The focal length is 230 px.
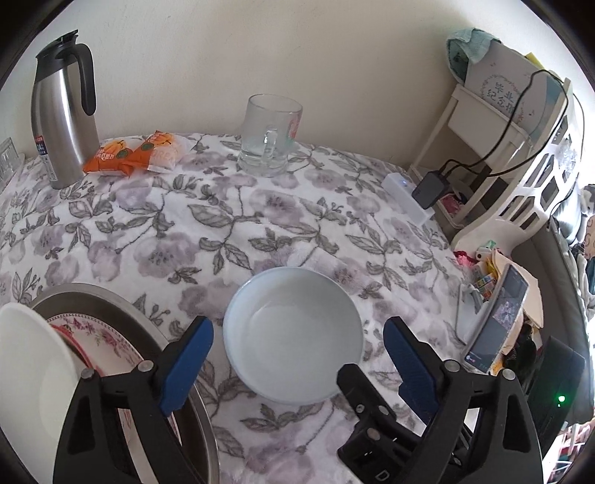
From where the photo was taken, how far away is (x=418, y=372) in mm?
71

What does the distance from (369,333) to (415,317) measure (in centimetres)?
7.4

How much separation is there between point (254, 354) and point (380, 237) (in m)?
0.246

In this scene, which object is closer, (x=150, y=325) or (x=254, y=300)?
(x=150, y=325)

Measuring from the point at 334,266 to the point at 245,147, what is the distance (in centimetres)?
21.8

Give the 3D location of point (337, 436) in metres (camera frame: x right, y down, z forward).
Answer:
(0.039, 0.172, 0.166)

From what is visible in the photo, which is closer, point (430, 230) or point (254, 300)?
point (254, 300)

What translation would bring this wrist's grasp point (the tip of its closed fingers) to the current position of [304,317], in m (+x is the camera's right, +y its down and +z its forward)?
(0.007, 0.021, 0.072)

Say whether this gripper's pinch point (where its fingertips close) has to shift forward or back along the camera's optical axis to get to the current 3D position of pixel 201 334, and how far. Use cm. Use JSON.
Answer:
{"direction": "back", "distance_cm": 3.7}

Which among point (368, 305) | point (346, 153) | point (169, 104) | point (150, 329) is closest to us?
point (150, 329)

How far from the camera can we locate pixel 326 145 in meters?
0.478

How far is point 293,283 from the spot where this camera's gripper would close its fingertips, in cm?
7.1

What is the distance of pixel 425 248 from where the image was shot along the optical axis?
0.350m

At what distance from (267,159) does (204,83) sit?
230 mm

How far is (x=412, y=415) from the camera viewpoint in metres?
0.186

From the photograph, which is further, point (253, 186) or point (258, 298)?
point (253, 186)

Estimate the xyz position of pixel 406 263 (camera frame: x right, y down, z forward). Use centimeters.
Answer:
(16.4, 1.1, 31.3)

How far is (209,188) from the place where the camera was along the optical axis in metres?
0.290

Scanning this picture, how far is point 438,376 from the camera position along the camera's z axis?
61 millimetres

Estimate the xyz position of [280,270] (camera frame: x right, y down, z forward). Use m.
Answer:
(-0.014, 0.012, 0.193)

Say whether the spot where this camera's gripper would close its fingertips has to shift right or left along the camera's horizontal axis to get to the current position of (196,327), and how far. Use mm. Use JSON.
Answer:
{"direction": "left", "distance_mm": 44}

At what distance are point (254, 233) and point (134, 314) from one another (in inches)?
6.44

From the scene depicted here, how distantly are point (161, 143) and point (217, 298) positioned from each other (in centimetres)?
25.1

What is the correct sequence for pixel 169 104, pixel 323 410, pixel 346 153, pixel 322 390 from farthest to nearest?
pixel 346 153 > pixel 169 104 > pixel 323 410 > pixel 322 390

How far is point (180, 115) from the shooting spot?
356 mm

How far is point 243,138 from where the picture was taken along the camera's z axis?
0.309 metres

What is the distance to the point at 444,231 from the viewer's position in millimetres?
403
